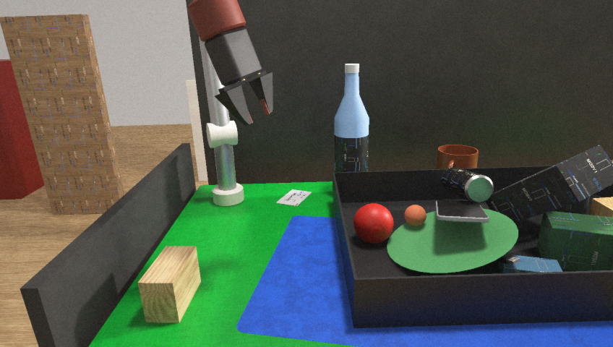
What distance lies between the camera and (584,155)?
0.597 meters

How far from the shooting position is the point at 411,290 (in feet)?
1.645

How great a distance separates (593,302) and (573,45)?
2.590ft

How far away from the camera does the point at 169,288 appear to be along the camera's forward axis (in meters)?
0.523

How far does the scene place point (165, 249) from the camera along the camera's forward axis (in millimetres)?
604

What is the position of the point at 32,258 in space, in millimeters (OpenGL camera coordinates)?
(-1451, -450, -2102)

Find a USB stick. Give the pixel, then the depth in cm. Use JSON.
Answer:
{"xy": [508, 259], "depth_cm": 59.3}

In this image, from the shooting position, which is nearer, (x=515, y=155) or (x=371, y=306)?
(x=371, y=306)

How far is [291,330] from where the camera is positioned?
1.712 feet

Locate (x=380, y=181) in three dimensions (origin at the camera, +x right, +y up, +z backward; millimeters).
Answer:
(164, -18, -876)

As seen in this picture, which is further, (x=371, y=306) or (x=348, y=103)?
(x=348, y=103)

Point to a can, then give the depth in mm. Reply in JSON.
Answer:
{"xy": [468, 184], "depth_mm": 715}

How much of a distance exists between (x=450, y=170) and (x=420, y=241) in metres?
0.199

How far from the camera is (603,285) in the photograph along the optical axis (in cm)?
50.1

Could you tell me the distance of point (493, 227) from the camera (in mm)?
665

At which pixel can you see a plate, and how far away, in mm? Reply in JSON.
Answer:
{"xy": [452, 243], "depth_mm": 669}

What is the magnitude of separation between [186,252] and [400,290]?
1.026ft

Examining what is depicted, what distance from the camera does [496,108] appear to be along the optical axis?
1085mm

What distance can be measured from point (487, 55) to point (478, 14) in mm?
108

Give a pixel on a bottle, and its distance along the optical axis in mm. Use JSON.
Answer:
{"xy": [351, 126], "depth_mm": 843}

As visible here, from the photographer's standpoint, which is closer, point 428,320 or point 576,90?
point 428,320
